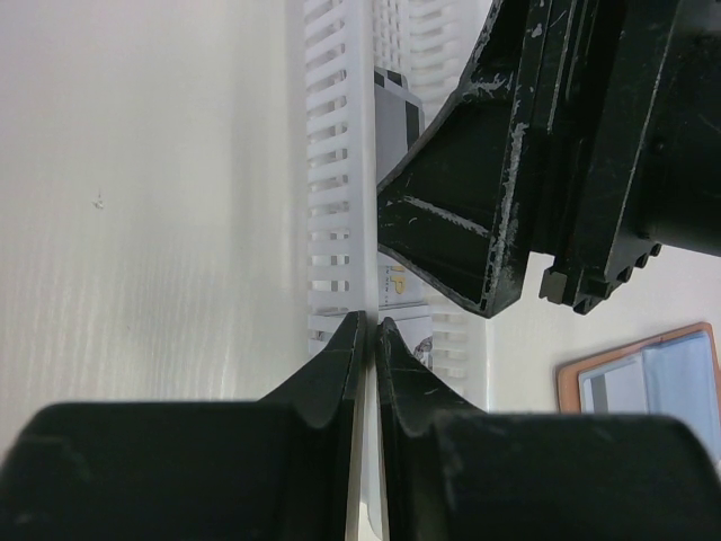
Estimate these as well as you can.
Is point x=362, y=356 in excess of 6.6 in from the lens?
no
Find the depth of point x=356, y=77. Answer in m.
0.171 m
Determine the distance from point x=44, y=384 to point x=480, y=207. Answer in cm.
18.1 cm
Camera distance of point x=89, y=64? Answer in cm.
18.2 cm
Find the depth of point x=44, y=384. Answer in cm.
17.5 cm
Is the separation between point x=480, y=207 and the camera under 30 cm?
yes
